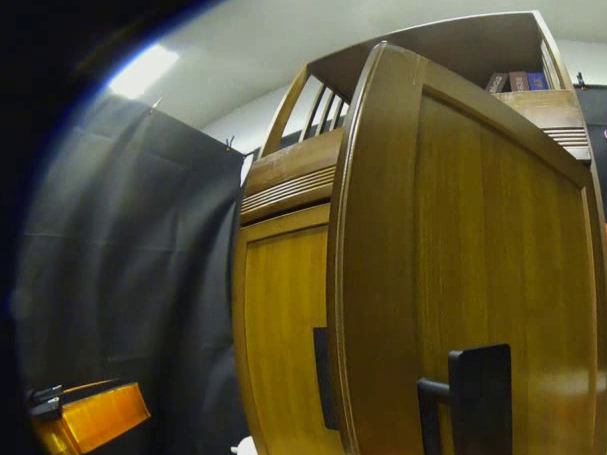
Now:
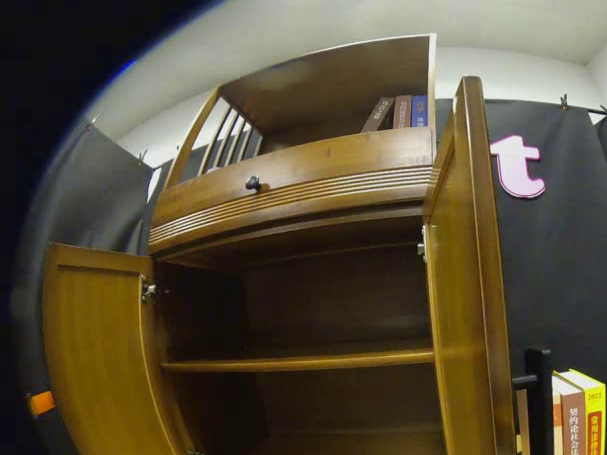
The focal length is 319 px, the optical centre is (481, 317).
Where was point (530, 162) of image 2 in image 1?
out of view
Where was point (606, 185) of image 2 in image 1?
out of view
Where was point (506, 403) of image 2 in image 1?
moved
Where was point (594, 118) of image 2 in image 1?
out of view
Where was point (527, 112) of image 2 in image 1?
out of view
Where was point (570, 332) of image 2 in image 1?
out of view
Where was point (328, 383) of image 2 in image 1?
hidden
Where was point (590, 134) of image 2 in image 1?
out of view
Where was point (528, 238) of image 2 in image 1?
out of view
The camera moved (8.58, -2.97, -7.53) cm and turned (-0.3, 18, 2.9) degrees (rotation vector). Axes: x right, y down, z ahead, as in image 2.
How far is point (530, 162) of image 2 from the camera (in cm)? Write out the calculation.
In image 1: out of view, so can't triangulate
Depth by eye ~ 105.5 cm
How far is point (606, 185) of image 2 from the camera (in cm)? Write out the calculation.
In image 1: out of view, so can't triangulate
Depth by eye ~ 107.7 cm
